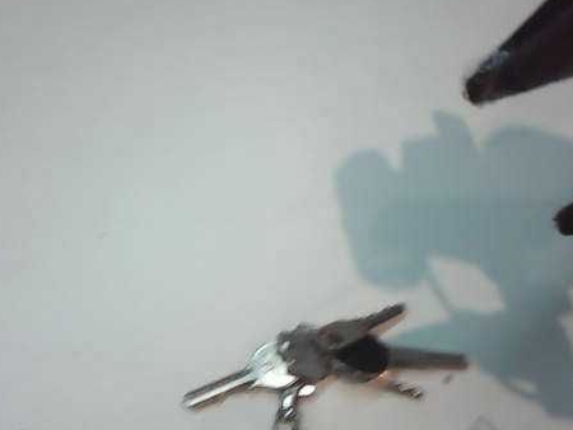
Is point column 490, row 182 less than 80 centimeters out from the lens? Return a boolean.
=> true
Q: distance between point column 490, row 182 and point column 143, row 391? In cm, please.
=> about 21.5 centimeters
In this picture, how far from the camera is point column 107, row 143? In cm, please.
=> about 30.6 centimeters
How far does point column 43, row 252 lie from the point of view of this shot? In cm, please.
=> about 26.8 centimeters
